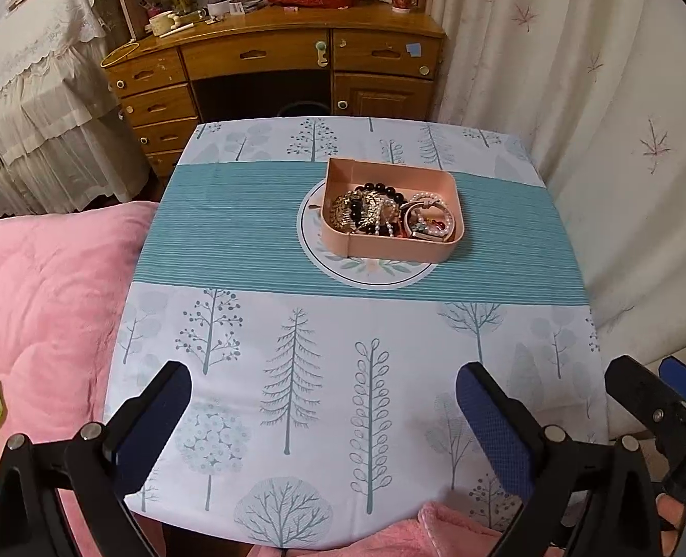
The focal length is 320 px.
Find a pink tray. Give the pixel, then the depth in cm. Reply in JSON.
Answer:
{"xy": [353, 249], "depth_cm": 37.5}

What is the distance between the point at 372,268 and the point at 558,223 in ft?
1.122

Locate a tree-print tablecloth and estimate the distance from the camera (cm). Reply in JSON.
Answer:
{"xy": [322, 390], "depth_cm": 31.4}

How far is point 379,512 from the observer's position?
0.253 metres

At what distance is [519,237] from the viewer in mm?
415

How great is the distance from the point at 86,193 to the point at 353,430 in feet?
5.226

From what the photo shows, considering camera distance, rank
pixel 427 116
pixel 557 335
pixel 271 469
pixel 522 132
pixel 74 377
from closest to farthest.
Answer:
pixel 271 469
pixel 557 335
pixel 74 377
pixel 522 132
pixel 427 116

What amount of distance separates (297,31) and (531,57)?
2.126ft

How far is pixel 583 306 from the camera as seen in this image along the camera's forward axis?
0.365 m

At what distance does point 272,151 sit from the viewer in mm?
482

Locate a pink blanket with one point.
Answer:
(15, 313)

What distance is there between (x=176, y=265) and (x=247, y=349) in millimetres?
158

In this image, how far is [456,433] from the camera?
29.3cm

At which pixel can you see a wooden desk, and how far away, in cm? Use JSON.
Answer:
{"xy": [281, 62], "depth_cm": 80.7}

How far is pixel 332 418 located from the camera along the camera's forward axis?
30.0cm

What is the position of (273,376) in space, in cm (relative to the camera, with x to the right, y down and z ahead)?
(-7.3, 10.4, 31.9)

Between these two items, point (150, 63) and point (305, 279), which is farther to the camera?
point (150, 63)

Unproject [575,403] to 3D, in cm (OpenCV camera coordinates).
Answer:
(30.3, 15.9, 30.2)

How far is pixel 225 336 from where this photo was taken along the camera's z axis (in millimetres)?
337

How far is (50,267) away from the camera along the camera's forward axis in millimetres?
502

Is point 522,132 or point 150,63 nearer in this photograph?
point 522,132
